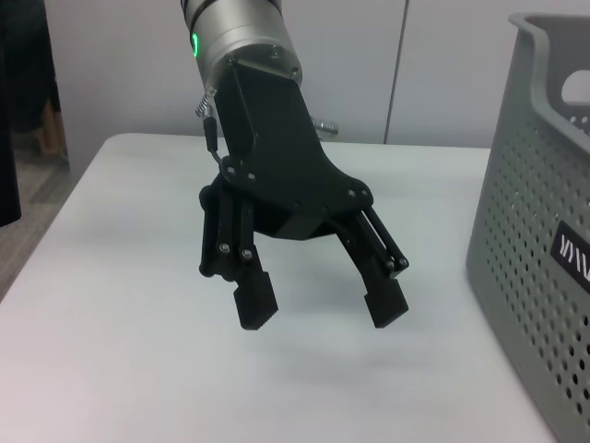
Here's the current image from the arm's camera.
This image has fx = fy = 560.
How far is it from point 489,397 over to point 123,180? [inches]
15.1 inches
Quick one: depth of point 145,85? [inches]
25.8 inches
Would point 211,77 be more than 5 inches from the camera in this shot? True or false?
True
Compare the depth of point 123,180 and point 126,377. Which is farther?
Point 123,180
What's the camera depth reading for point 265,395? [inches]
12.7 inches
